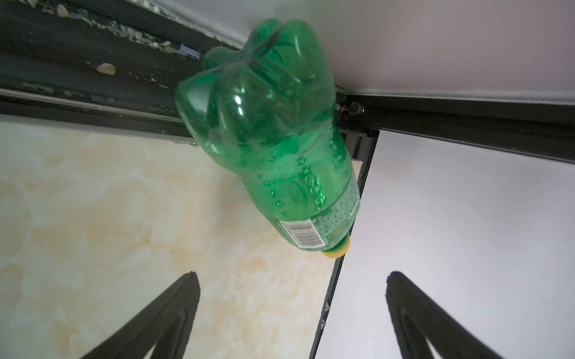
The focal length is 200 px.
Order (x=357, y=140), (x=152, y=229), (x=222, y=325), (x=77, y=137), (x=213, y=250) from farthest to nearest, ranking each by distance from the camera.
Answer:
(x=357, y=140) → (x=222, y=325) → (x=213, y=250) → (x=152, y=229) → (x=77, y=137)

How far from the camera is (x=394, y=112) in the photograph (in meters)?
0.205

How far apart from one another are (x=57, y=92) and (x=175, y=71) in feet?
0.192

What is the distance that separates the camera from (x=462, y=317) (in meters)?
0.188

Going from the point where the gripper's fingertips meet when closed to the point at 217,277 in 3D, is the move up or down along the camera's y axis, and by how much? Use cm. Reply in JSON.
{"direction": "down", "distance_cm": 2.3}

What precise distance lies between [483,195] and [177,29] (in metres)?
0.269

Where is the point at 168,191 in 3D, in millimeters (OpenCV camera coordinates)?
(-68, 11, 112)

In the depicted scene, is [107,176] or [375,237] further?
[375,237]

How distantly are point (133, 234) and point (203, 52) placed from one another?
0.386 feet

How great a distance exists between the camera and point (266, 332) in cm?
20.2

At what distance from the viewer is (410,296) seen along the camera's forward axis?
7.8cm

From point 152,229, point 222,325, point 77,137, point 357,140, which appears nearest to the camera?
point 77,137

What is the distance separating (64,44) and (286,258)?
0.642 feet

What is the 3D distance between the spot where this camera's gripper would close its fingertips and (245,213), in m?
0.066

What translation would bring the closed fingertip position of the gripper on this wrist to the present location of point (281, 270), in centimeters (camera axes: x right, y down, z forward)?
(-0.8, 3.8, 9.7)

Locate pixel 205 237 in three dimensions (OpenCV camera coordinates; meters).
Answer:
(-0.057, 0.041, 0.133)

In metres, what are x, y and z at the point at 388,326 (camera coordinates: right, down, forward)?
(0.116, 0.173, 0.239)

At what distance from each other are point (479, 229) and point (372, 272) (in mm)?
122

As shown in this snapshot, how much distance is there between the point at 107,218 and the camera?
0.324 ft

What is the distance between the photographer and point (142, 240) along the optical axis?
11.1 centimetres

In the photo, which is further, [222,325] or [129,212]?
[222,325]

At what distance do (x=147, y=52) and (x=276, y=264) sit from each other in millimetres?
175

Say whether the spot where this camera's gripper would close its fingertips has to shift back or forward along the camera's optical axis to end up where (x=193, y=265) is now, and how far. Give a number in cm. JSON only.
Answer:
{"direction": "forward", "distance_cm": 3.9}

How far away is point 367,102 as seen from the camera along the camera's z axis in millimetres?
224

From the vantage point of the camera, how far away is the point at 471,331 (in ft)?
0.604

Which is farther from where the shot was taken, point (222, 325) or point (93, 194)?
point (222, 325)

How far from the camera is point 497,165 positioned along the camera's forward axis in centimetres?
17.1
